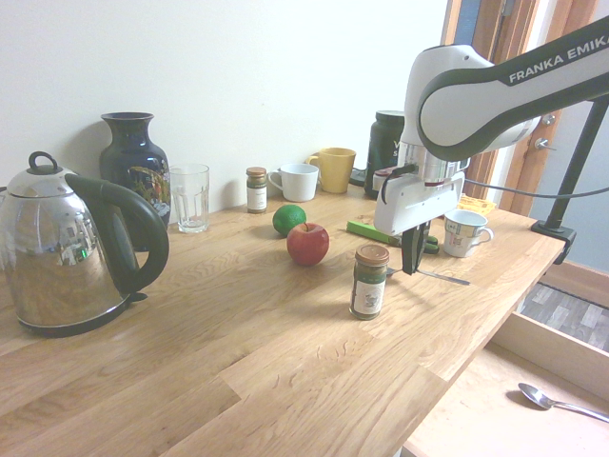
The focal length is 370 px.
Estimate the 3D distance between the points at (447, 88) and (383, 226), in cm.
21.0
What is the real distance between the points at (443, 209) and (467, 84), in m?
0.274
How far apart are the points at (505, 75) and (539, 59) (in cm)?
2.9
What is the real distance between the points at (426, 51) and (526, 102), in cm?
18.9
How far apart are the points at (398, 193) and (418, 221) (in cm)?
8.5
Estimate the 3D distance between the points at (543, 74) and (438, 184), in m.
0.230
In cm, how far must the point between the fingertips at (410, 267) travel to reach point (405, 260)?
1.9
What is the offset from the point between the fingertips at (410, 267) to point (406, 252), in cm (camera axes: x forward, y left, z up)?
-1.8, 1.2, 2.6
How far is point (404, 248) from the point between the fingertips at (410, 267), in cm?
4.2
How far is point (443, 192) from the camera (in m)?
0.607
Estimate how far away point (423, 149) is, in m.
0.530
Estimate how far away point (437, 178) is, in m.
0.557
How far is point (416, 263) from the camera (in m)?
0.634
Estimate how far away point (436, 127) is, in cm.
41.3
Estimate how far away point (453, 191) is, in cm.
62.7
